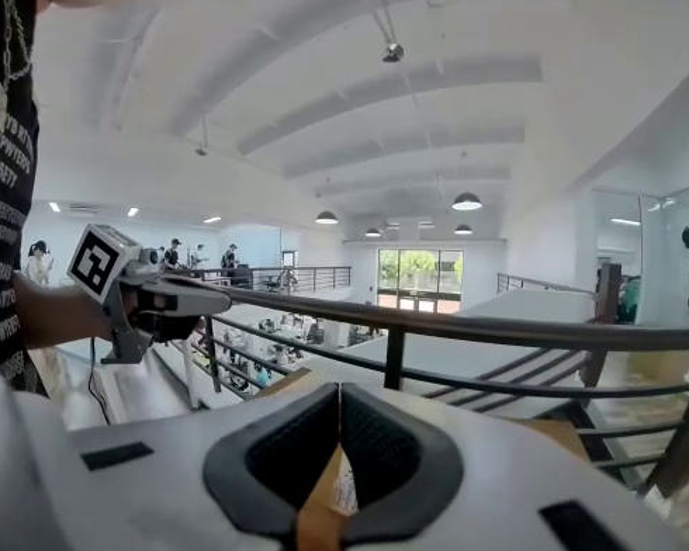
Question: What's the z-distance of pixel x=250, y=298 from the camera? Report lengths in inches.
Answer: 43.2 in or so.

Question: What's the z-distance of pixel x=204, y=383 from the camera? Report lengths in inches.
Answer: About 62.2 in from the camera.

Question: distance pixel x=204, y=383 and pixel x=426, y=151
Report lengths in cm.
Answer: Roughly 518.2 cm in a straight line.

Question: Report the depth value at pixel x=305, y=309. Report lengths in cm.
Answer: Somewhere near 91.4 cm.

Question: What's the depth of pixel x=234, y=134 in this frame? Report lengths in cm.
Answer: Pixel x=234, y=134 sits about 352.0 cm away.

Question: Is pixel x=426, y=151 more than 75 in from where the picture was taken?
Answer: yes

